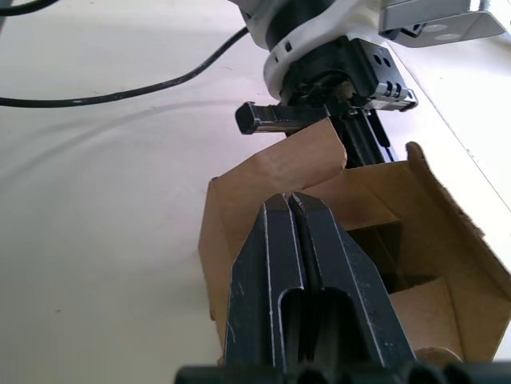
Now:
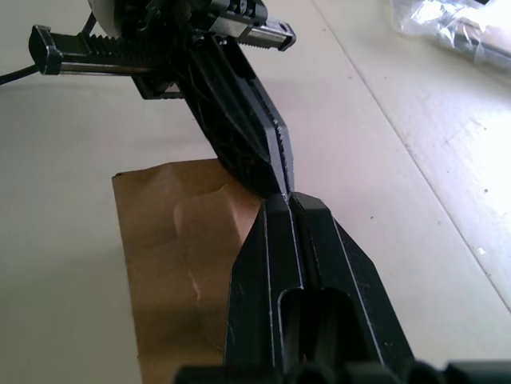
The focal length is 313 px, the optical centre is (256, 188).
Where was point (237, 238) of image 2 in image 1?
hidden
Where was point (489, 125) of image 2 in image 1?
out of view
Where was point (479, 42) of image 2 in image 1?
out of view
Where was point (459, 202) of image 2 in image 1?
out of view
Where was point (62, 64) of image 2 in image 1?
moved
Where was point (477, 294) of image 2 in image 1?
out of view
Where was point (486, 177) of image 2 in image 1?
out of view
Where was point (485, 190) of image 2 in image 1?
out of view
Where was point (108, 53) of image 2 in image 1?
moved
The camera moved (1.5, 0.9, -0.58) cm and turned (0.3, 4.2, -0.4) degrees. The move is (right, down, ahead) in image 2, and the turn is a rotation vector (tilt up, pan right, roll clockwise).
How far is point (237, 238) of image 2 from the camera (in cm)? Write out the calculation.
In image 1: hidden, so can't triangulate
Estimated depth: about 11.3 cm
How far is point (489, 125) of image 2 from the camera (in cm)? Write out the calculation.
In image 1: out of view, so can't triangulate
Estimated depth: about 29.9 cm
